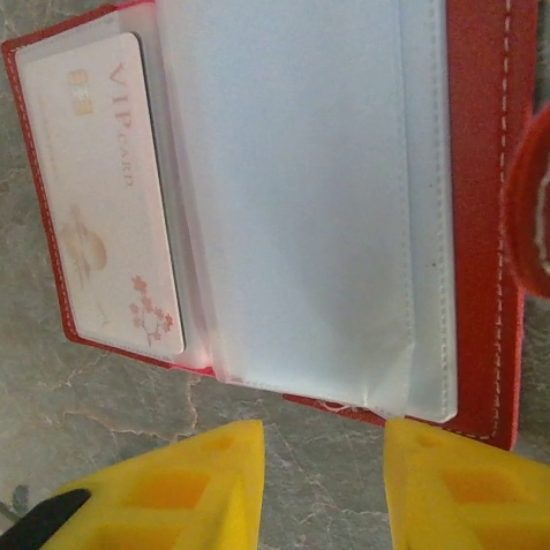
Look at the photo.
(1) If a scanner read the photo column by column starting from the left, which would it reach first: the wallet located at x=302, y=197 or the pale VIP card located at x=84, y=91?
Solution: the pale VIP card
(2) If you widened the canvas to add room next to the wallet located at x=302, y=197 on the side away from the pale VIP card located at x=84, y=91, which edge would you extend, right or left?
Solution: right
(3) If the photo is trimmed a little at a time from the top, which of the pale VIP card located at x=84, y=91 or the wallet located at x=302, y=197 gets cut off first?
Solution: the pale VIP card
